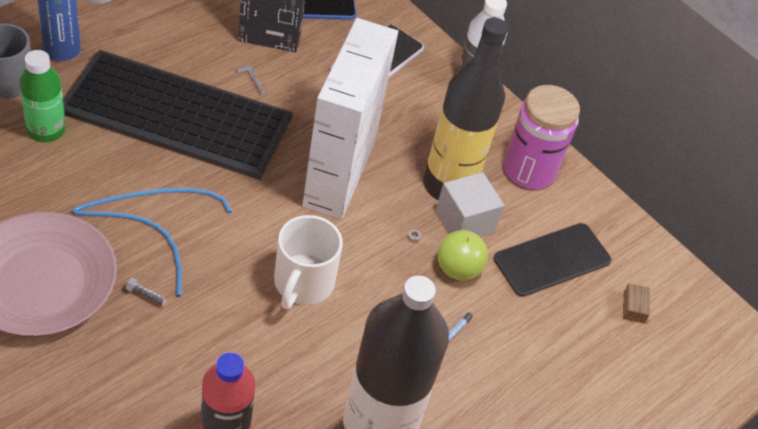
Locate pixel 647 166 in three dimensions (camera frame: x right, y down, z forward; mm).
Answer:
(443, -79, 1876)

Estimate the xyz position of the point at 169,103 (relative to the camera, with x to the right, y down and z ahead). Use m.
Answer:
(-0.297, -0.158, 1.612)

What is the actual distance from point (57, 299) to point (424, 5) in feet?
3.351

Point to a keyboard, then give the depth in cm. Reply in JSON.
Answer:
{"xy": [178, 113], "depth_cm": 160.2}

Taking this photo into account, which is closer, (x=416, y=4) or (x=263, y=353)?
(x=263, y=353)

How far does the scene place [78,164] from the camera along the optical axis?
1.542m

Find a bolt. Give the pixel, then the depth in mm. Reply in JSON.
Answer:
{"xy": [145, 291], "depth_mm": 1418}

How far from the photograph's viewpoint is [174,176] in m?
1.553

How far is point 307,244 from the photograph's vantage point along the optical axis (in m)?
1.479

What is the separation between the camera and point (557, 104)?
5.065 feet

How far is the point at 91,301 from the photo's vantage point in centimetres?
139.4

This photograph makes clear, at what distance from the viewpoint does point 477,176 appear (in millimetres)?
1547

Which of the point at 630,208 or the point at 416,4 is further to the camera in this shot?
the point at 416,4

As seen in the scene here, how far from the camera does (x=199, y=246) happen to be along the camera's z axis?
1.487 metres

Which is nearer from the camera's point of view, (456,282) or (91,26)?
(456,282)

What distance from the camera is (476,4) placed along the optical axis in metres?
2.029

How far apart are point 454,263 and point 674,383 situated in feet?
1.052

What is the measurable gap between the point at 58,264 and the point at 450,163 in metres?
0.525

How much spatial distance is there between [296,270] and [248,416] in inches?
7.75
